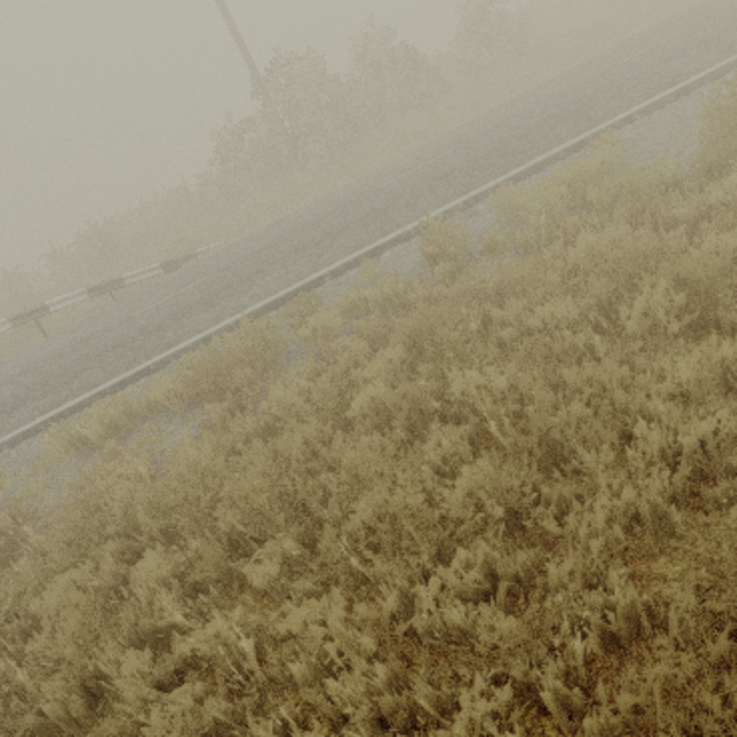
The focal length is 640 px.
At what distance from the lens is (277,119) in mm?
21798

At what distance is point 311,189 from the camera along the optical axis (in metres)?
20.0

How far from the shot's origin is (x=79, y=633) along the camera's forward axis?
183 inches

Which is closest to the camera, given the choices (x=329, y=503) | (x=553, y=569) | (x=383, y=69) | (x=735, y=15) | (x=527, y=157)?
(x=553, y=569)

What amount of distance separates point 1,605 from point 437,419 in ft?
14.9

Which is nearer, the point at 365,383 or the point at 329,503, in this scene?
the point at 329,503

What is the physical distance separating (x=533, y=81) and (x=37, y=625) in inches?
758

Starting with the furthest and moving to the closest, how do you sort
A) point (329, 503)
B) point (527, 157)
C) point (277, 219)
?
point (277, 219), point (527, 157), point (329, 503)

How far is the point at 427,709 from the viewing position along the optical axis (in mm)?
3091

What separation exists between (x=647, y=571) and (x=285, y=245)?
11.2 metres

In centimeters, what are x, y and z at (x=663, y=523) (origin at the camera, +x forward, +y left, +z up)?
(354, -173, -91)

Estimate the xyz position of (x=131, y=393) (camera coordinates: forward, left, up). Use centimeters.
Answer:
(1023, 361, -44)

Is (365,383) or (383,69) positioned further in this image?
(383,69)

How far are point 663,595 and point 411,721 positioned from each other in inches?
59.6

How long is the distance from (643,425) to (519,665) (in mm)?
1862

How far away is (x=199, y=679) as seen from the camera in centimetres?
416

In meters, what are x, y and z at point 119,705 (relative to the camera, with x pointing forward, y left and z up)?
(3.86, 1.52, -2.08)

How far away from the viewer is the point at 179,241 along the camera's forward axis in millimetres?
19720

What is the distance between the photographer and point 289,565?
4850 mm

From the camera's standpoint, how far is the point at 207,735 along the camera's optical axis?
12.4 feet

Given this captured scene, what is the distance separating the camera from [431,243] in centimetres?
862

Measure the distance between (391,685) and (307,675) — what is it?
58cm

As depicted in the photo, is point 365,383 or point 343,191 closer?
point 365,383
